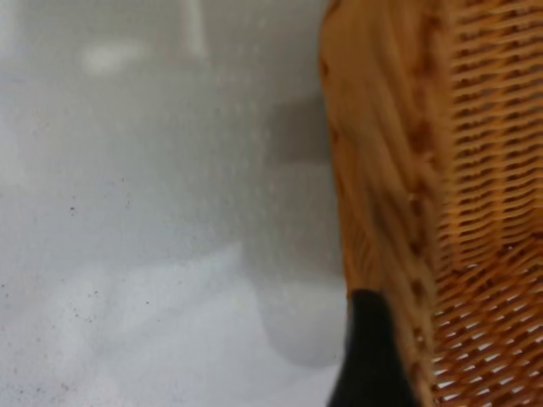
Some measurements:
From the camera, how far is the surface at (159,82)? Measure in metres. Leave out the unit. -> 0.177
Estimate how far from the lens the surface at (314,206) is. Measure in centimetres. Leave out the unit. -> 21.7
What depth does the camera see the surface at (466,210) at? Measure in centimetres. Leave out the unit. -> 22.8
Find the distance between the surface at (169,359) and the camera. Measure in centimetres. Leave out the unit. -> 21.9
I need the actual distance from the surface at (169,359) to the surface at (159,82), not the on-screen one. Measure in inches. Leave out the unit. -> 4.5
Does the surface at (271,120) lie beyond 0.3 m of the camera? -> No
